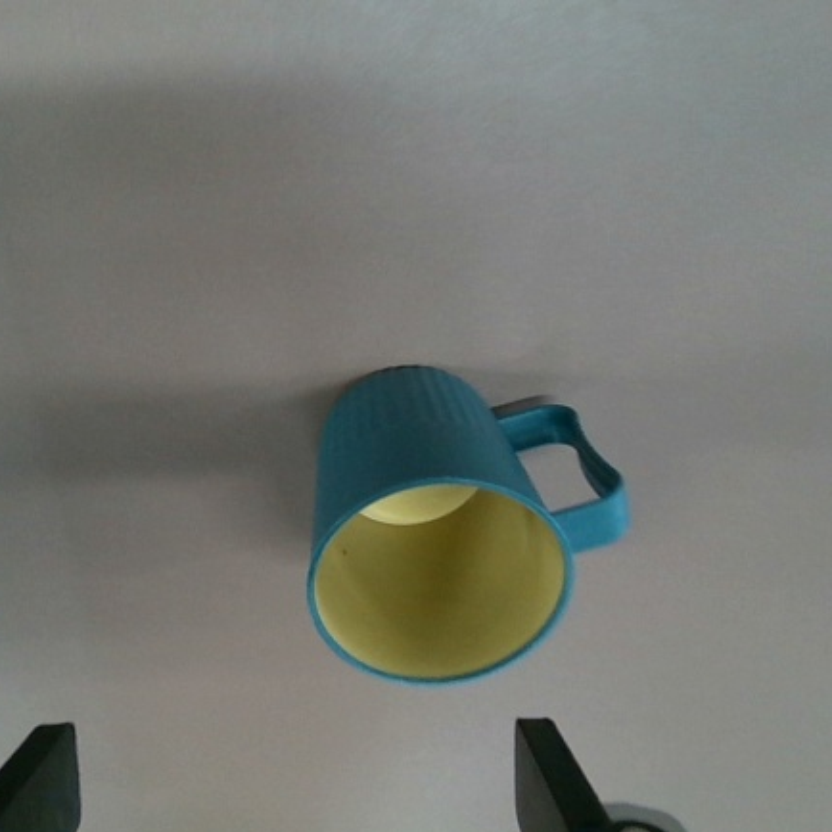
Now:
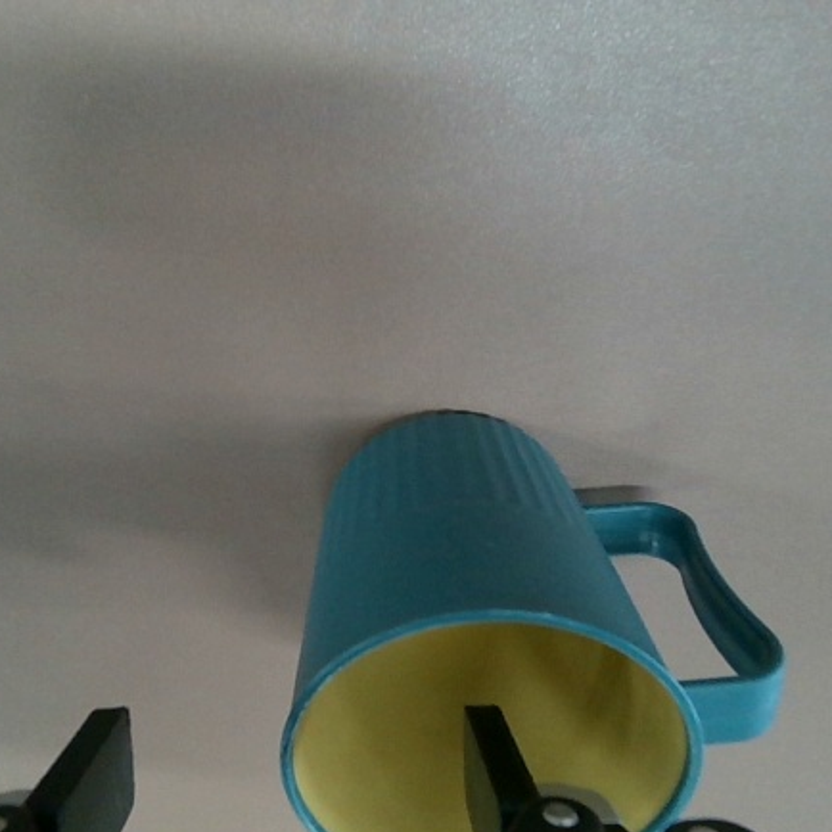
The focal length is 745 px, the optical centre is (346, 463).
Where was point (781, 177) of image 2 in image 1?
[588, 162]
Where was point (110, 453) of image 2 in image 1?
[157, 437]
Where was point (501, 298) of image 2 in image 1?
[412, 278]
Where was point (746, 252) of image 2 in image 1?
[577, 216]
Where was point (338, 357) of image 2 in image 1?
[306, 340]
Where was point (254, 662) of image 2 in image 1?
[287, 577]
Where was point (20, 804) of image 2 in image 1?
on the gripper
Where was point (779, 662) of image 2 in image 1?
[620, 485]
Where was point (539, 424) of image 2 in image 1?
[459, 363]
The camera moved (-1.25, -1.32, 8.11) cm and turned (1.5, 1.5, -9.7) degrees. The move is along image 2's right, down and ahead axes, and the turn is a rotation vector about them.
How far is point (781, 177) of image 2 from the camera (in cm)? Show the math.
In image 1: (588, 162)
Lens distortion: small
Corrected for the turn = (588, 162) rotated by (-1.5, -1.5, 9.7) degrees = (609, 229)
Parallax in x = 609 − 781 = -172 px
Pixels from centre = 609 − 346 = 263 px
Depth = (focal length × move right − pixels from centre × move ahead) / parallax = (745 × (-1.25) − 263 × 8.11) / (-172) = (-931.25 − 2132.93) / (-172) = -3064.18 / (-172) = 17.8 cm
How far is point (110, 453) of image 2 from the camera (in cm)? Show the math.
In image 1: (157, 437)
Lens distortion: small
Corrected for the turn = (157, 437) rotated by (-1.5, -1.5, 9.7) degrees = (142, 423)
Parallax in x = 142 − 110 = 32 px
Pixels from centre = 142 − 346 = -204 px
Depth = (focal length × move right − pixels from centre × move ahead) / parallax = (745 × (-1.25) − (-204) × 8.11) / 32 = (-931.25 − (-1654.44)) / 32 = 723.19 / 32 = 22.6 cm
